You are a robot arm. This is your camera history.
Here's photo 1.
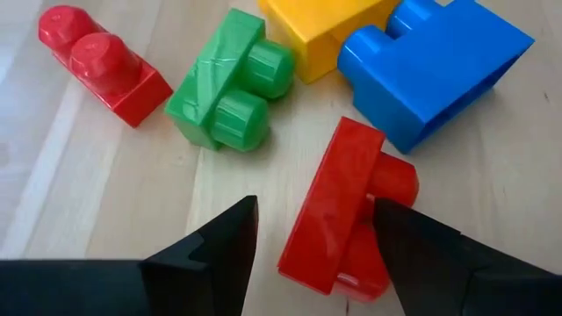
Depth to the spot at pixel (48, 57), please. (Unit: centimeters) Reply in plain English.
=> In camera coordinates, the spot at pixel (48, 57) has a depth of 16.6 centimetres.
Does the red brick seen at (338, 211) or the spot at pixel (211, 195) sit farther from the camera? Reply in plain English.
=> Of the red brick seen at (338, 211) and the spot at pixel (211, 195), the more distant from the viewpoint is the spot at pixel (211, 195).
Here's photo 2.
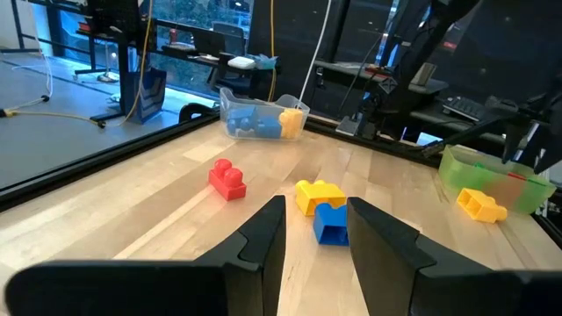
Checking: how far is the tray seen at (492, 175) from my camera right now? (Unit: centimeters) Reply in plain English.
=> The distance between the lens and the tray seen at (492, 175) is 55.2 centimetres.
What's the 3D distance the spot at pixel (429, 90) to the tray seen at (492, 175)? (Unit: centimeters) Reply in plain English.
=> distance from the spot at pixel (429, 90) to the tray seen at (492, 175) is roughly 56.4 centimetres
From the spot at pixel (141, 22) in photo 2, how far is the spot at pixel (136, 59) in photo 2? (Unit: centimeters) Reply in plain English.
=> A string stretched from the spot at pixel (141, 22) in photo 2 to the spot at pixel (136, 59) in photo 2 would measure 58.3 centimetres.
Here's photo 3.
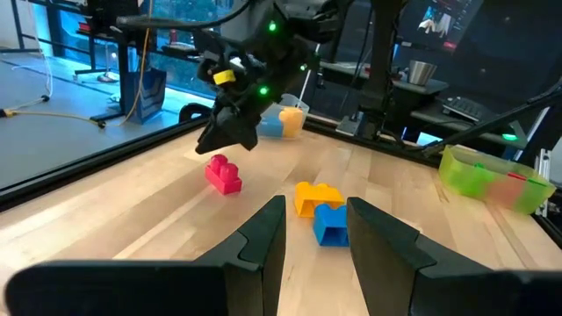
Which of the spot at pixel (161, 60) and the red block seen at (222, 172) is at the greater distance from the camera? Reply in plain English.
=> Of the spot at pixel (161, 60) and the red block seen at (222, 172), the more distant from the viewpoint is the spot at pixel (161, 60).
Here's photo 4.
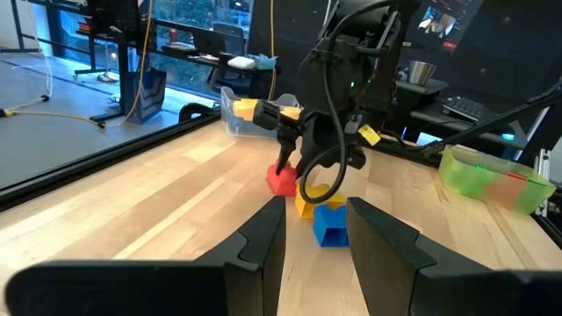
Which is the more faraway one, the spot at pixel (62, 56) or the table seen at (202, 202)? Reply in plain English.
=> Between the spot at pixel (62, 56) and the table seen at (202, 202), the greater distance from the camera belongs to the spot at pixel (62, 56).
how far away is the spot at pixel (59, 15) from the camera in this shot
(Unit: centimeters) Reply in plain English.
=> The spot at pixel (59, 15) sits 347.7 centimetres from the camera.
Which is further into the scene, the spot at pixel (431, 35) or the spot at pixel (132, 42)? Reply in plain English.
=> Seen from the camera, of the spot at pixel (431, 35) and the spot at pixel (132, 42) the further one is the spot at pixel (132, 42).
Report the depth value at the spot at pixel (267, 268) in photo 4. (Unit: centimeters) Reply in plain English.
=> The distance from the camera to the spot at pixel (267, 268) in photo 4 comes out to 6.5 centimetres.
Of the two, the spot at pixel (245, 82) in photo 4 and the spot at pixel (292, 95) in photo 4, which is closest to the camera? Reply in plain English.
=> From the camera's viewpoint, the closer of the spot at pixel (245, 82) in photo 4 and the spot at pixel (292, 95) in photo 4 is the spot at pixel (292, 95) in photo 4.
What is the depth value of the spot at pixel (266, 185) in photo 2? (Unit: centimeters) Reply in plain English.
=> In camera coordinates, the spot at pixel (266, 185) in photo 2 has a depth of 47.6 centimetres.
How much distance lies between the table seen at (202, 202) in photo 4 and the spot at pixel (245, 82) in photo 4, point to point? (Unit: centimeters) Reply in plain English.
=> The distance separating the table seen at (202, 202) in photo 4 and the spot at pixel (245, 82) in photo 4 is roughly 236.5 centimetres.
